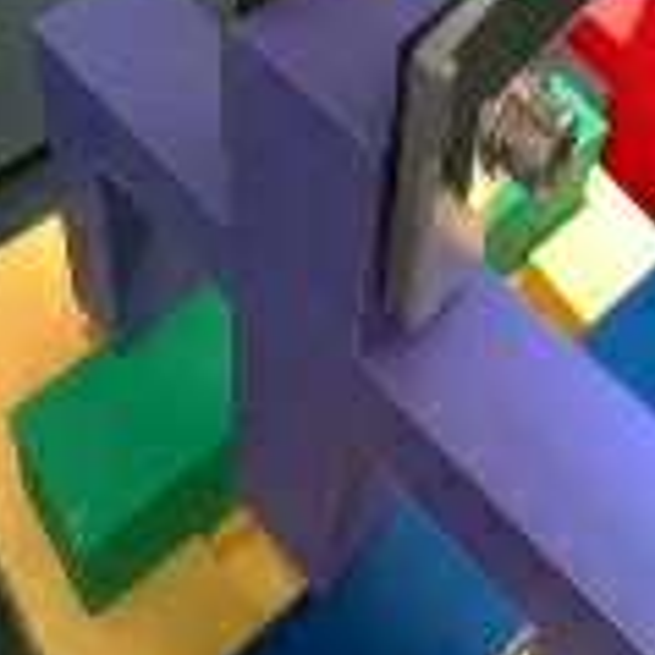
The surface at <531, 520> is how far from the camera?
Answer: Estimated at 13.3 cm.
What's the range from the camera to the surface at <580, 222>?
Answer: Somewhere near 30.6 cm.
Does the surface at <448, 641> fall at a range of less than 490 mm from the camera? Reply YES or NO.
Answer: YES
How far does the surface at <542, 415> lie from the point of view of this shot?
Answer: It's about 14.3 cm away.
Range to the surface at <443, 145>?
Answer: It's about 11.8 cm away.
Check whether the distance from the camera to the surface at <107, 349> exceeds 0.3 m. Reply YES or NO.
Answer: NO
